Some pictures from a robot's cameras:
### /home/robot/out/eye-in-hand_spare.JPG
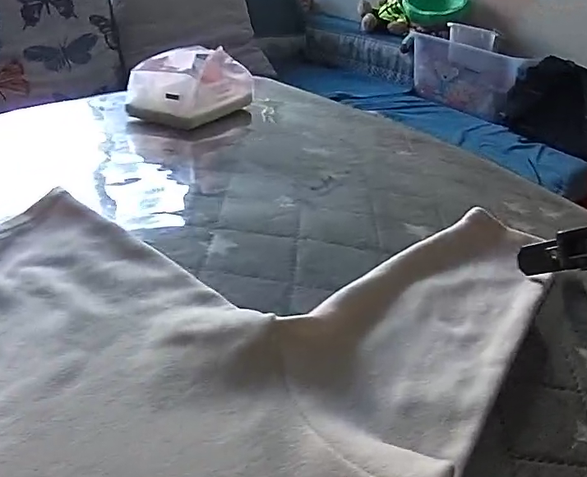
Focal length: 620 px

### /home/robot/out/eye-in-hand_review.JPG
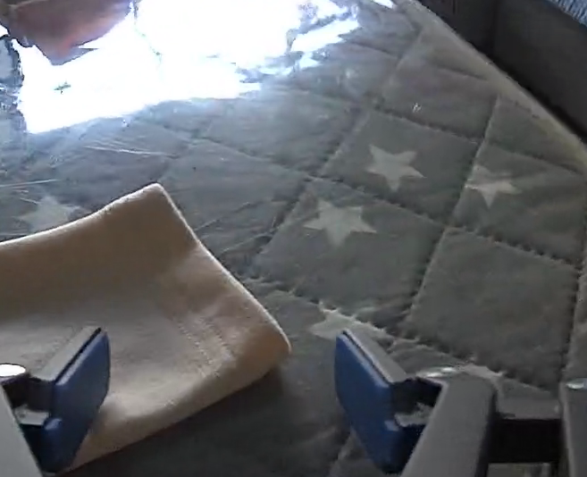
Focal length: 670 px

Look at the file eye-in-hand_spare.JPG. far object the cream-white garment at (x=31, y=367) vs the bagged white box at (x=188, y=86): The bagged white box
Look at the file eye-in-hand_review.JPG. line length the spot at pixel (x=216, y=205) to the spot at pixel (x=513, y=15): 59.2 inches
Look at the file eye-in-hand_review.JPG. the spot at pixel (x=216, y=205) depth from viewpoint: 9.2 inches
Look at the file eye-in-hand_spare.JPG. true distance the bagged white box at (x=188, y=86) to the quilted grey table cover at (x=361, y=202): 8.8 inches
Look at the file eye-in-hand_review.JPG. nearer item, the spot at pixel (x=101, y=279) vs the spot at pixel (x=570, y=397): The spot at pixel (x=570, y=397)
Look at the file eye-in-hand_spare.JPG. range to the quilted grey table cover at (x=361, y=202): 18.2 inches
